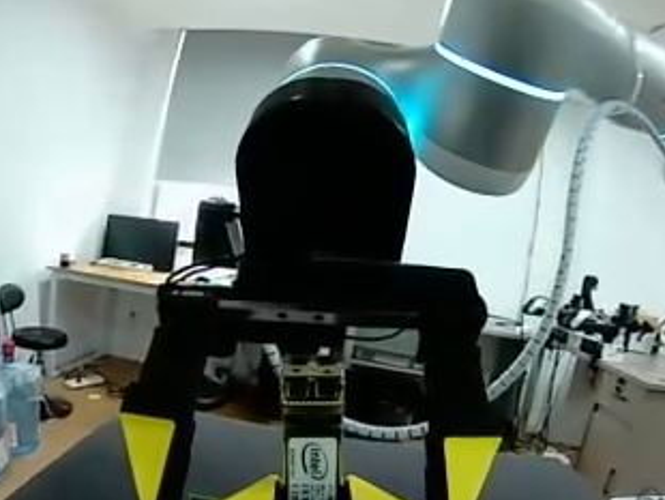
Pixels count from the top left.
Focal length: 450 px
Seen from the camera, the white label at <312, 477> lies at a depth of 0.10 metres.
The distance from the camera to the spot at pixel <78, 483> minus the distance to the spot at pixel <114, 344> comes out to -2.78 metres.
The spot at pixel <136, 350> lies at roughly 3.12 metres from the camera.
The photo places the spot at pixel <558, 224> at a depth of 2.90 metres.
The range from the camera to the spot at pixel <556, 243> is 2.89 metres.
